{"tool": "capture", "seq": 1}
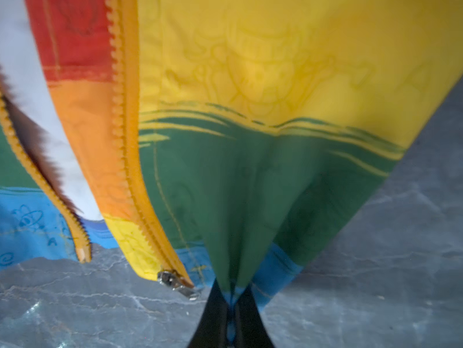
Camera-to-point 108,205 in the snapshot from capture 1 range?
3.7 inches or so.
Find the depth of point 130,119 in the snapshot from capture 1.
Its depth is about 3.0 inches.
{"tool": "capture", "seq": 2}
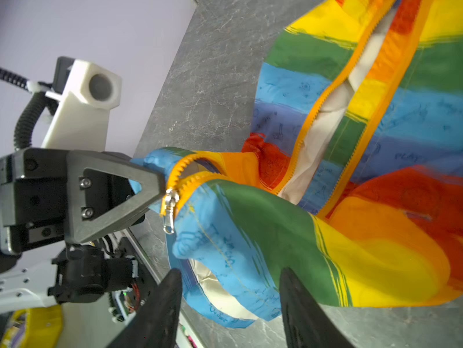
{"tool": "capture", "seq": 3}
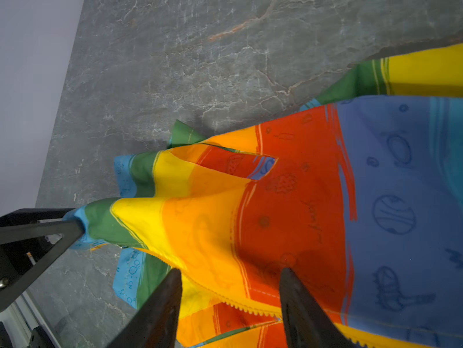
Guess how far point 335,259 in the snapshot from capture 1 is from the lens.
Point 335,259 in the snapshot from capture 1 sits about 3.6 inches away.
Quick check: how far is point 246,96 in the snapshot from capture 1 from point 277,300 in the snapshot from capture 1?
Close to 3.9 inches.
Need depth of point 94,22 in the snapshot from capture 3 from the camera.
Its depth is about 15.9 inches.
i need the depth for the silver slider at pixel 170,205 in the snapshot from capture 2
About 5.2 inches.
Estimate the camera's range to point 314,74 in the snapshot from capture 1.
The camera is 2.5 inches from point 314,74 in the snapshot from capture 1.
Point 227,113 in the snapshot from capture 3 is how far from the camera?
Estimated at 9.1 inches.
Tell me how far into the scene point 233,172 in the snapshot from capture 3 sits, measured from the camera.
About 6.3 inches from the camera.
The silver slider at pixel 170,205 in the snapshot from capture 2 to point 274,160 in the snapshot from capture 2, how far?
Around 7.3 inches, point to point.
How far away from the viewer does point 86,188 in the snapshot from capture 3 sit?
Its depth is about 14.2 inches.
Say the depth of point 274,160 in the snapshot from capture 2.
The depth is 11.0 inches.
